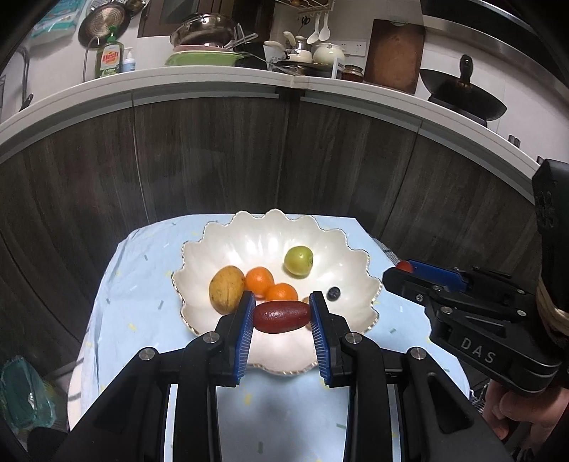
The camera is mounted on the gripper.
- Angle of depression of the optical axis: 36°
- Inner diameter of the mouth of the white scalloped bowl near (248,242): 26.7 centimeters
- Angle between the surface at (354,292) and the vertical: 36°
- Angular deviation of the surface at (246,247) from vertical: 46°
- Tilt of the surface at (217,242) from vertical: 36°
